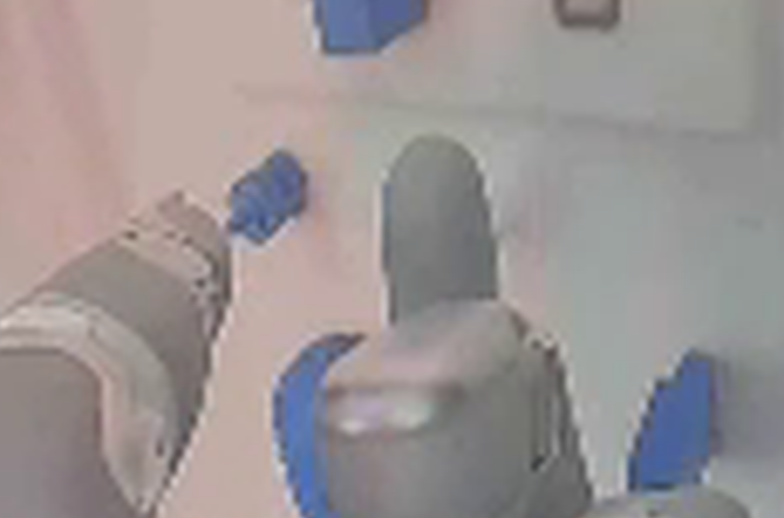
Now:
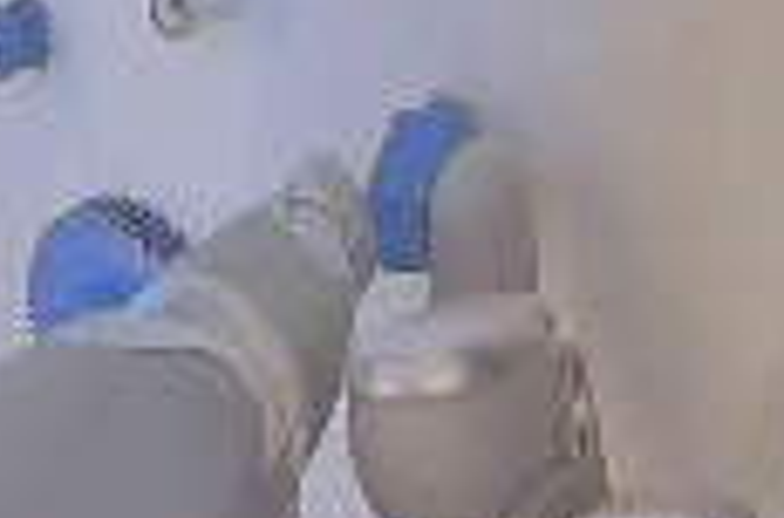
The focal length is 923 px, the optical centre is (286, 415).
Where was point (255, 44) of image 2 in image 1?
[530, 274]
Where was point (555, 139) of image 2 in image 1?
out of view
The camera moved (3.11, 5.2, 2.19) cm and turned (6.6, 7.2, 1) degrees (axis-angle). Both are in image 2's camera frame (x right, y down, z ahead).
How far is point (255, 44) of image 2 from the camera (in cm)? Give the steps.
Same point in image 1: (530, 274)
Lens distortion: too large to triangulate
Estimated depth: about 16.3 cm
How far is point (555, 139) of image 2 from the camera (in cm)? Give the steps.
Same point in image 1: out of view, so can't triangulate
Estimated depth: about 13.8 cm
